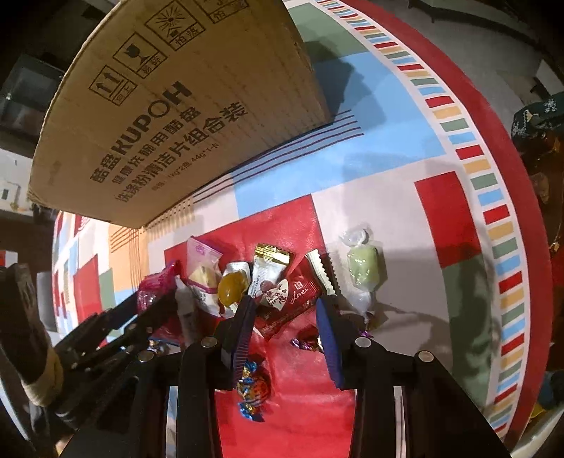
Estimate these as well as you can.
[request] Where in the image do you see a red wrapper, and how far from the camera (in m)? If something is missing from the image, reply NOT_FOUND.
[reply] [293, 299], 0.119 meters
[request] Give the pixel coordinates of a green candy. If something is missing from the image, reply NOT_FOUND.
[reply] [363, 270]
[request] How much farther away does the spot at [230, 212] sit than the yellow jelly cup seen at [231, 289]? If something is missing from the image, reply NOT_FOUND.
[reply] 0.024 meters.
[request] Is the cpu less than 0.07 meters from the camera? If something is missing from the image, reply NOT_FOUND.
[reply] NOT_FOUND
